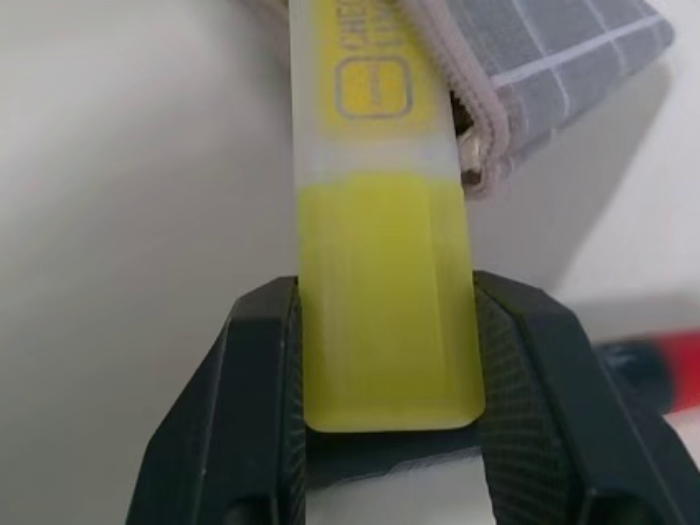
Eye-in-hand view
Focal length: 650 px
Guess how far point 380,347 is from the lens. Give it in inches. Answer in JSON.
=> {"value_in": 3.5}
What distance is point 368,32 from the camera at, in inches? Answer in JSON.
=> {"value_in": 4.2}
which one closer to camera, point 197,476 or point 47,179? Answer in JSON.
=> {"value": "point 197,476"}
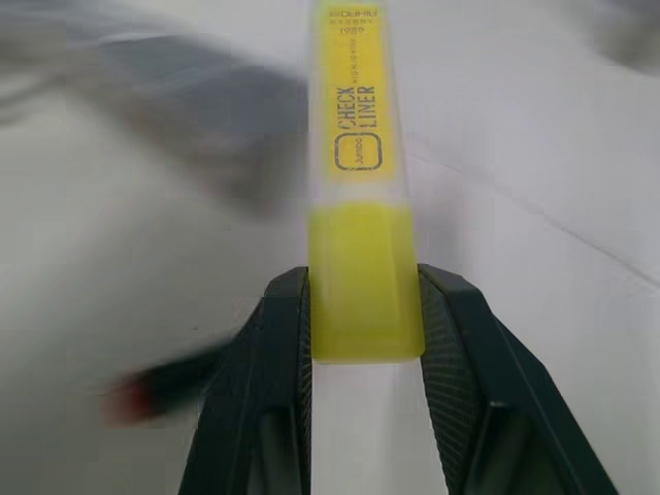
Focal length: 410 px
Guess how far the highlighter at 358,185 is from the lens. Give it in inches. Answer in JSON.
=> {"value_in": 3.9}
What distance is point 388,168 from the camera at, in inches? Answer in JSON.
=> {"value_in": 3.9}
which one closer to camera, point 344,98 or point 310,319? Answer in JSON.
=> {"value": "point 310,319"}
